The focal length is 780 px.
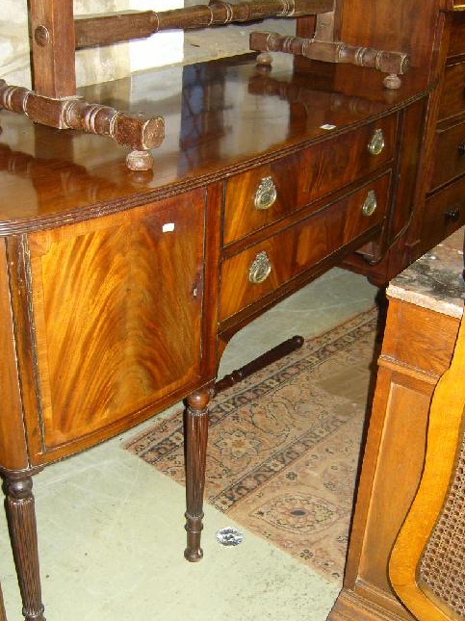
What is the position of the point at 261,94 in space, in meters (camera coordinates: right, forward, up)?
(0.08, 2.29, 0.63)

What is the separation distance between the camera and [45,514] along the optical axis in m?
2.28

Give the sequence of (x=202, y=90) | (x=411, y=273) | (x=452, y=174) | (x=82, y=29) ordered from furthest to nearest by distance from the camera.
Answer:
(x=452, y=174)
(x=202, y=90)
(x=82, y=29)
(x=411, y=273)

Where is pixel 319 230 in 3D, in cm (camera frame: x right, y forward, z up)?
(24, 218, 22)

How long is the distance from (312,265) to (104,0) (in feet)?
3.43

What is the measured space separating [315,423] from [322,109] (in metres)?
1.13

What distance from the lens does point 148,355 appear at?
65.9 inches

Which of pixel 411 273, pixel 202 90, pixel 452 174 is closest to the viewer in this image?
pixel 411 273

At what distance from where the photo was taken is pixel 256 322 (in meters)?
3.36

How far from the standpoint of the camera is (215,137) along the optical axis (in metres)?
1.86

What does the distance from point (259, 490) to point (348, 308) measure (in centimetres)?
133

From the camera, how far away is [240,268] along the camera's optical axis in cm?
187

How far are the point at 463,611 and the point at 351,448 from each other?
107 centimetres

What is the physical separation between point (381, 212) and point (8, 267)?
1522 mm

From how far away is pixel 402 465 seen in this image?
1651 millimetres

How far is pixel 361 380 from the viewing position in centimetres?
301

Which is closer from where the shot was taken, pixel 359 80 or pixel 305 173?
pixel 305 173

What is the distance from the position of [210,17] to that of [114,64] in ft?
1.30

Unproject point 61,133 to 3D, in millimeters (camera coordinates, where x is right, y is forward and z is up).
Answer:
(-404, 1835, 418)

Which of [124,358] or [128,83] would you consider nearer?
[124,358]

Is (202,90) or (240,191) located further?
(202,90)

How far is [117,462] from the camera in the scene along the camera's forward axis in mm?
2497

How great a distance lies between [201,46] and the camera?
2915 millimetres
